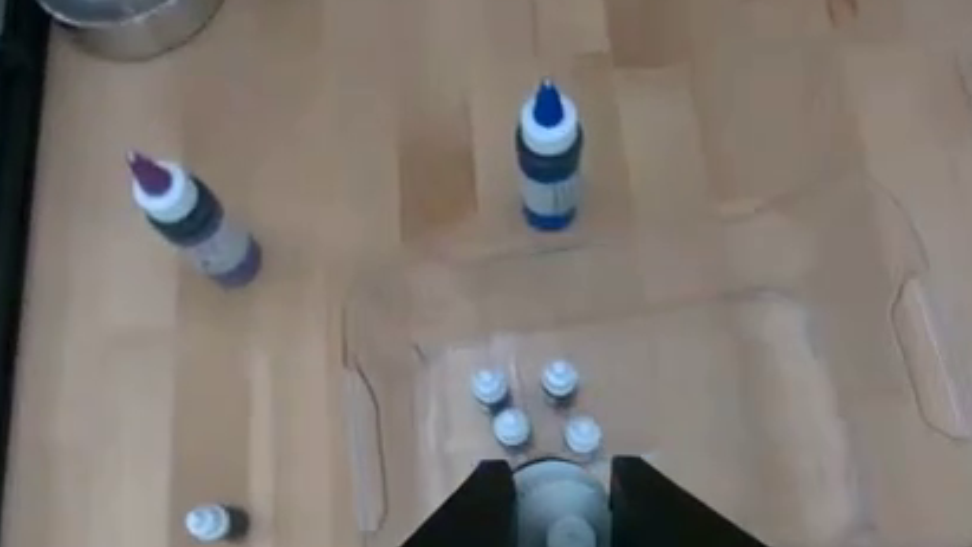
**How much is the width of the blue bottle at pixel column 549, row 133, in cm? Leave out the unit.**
3.2

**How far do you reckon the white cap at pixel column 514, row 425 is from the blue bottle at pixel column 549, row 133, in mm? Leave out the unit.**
146

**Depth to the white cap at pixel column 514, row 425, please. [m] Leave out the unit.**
0.392

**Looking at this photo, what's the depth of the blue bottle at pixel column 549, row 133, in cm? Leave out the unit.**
37.6

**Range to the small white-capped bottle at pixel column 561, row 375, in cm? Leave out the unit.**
39.8

